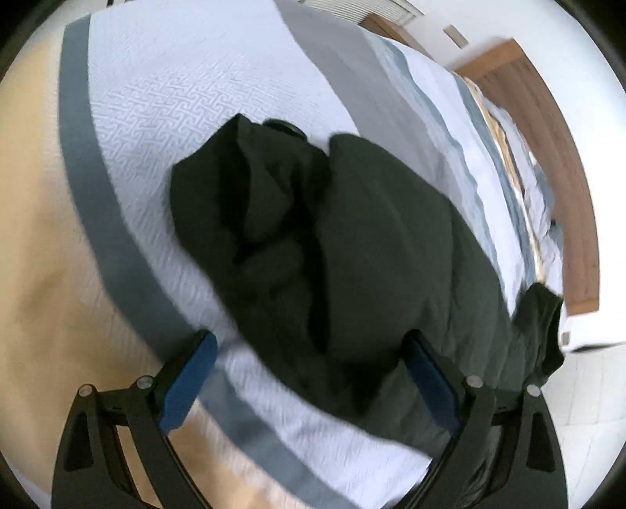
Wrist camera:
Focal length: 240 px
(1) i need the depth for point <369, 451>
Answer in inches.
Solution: 5.5
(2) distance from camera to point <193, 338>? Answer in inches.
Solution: 4.0
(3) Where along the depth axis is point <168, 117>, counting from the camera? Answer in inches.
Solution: 4.2
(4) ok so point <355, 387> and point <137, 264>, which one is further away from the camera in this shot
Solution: point <355, 387>
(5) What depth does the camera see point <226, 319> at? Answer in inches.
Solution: 4.4
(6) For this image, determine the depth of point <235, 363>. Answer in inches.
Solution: 4.3
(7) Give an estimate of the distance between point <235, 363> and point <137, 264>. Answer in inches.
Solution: 2.7
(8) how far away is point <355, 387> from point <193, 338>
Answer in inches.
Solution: 3.4
